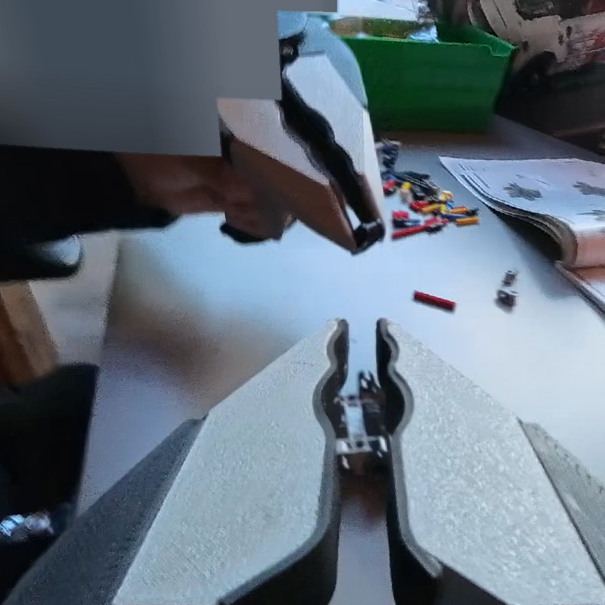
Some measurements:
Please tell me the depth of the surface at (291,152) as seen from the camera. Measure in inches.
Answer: 8.4 inches from the camera.
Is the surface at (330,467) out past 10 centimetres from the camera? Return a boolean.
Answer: false
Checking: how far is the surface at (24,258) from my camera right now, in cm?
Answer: Depth: 41.6 centimetres.
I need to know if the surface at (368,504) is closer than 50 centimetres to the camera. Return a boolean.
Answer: true
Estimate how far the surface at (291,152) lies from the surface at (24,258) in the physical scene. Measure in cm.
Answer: 28.5 centimetres
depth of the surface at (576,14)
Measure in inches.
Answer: The surface at (576,14) sits about 25.6 inches away.
